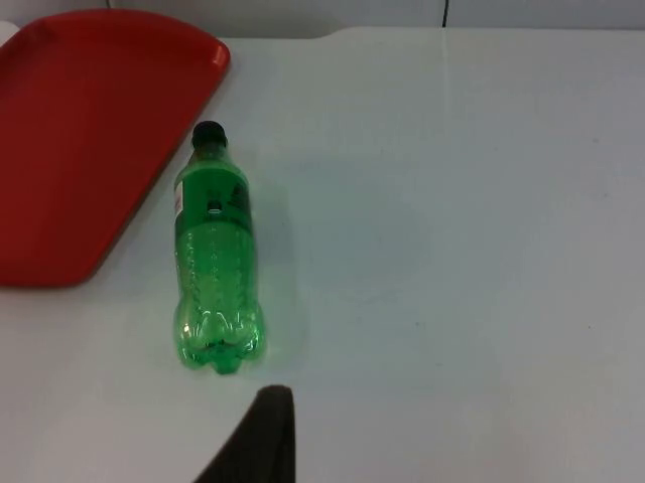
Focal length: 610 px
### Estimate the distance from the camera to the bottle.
42.1 cm

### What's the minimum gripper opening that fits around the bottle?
5.7 cm

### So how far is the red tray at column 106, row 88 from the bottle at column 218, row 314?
35.8 cm

